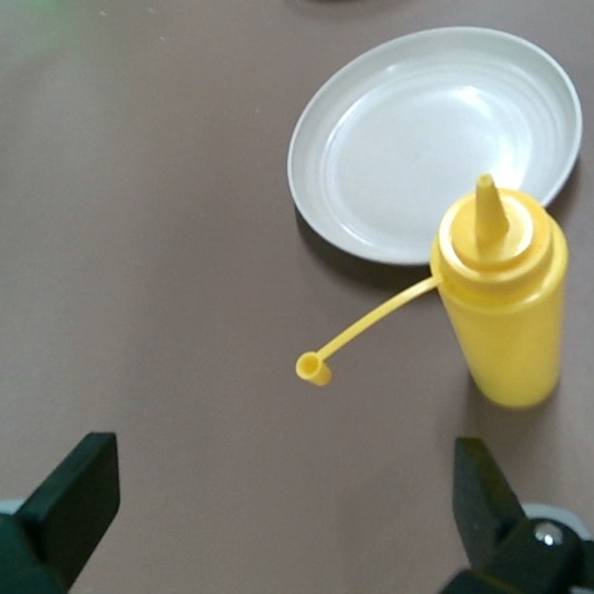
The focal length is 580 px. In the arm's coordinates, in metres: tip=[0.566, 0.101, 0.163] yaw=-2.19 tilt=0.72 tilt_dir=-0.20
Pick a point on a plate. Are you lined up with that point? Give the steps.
Plate: at (439, 108)
Going straight down, the gripper lands at: (413, 504)
Gap right in the image ≈ 0.042 m
Gap up in the image ≈ 0.262 m
Image right, in the arm's axes = (cos(yaw), sin(yaw)) = (cos(-2.19), sin(-2.19)) = (-0.580, -0.814)
Image up, in the arm's axes = (-sin(yaw), cos(yaw)) = (0.814, -0.580)
Move = gap right · image right + gap up · image up = 0.042 · (-0.580, -0.814) + 0.262 · (0.814, -0.580) = (0.189, -0.186) m
Target = tip + move = (0.566, 0.101) + (0.189, -0.186) = (0.755, -0.085) m
Length of the move = √(0.189² + (-0.186)²) = 0.265 m
Lined up (within 0.02 m)? 0.265 ≥ 0.02, so no
